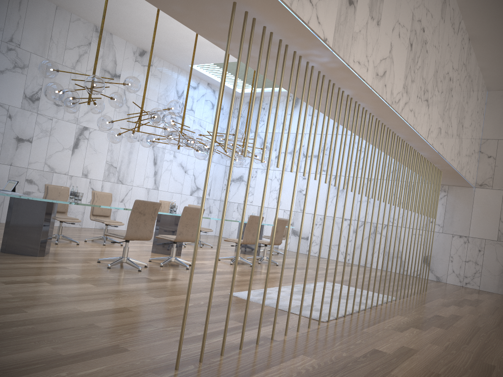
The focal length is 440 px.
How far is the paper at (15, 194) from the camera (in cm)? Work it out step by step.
Edges: (3, 193), (27, 195)
True size ~ 29.9 cm
Size in pixels = sqrt((27 - 3)**2 + (195 - 193)**2) = 24 px
Depth = focal length * true size / size in pixels = 440 * 29.9 / 24 = 548.2 cm
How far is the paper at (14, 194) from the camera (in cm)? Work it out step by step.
Edges: (0, 193), (28, 195)
True size ~ 36.5 cm
Size in pixels = sqrt((28 - 0)**2 + (195 - 193)**2) = 28 px
Depth = focal length * true size / size in pixels = 440 * 36.5 / 28 = 573.6 cm
